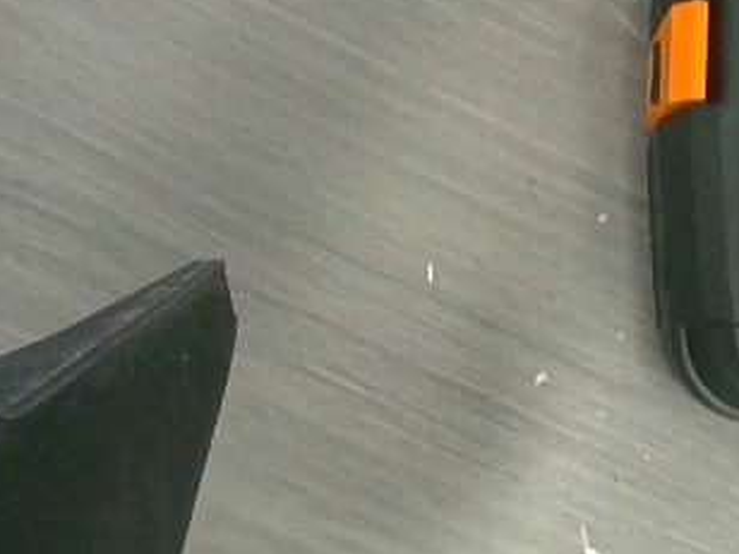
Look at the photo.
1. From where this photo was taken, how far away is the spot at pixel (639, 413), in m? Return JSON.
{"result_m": 0.345}
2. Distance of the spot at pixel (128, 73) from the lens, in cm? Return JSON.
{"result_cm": 36.5}
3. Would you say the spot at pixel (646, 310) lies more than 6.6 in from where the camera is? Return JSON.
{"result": true}
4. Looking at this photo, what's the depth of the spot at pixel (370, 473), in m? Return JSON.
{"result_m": 0.346}
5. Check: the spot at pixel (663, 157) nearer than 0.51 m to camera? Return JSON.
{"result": true}
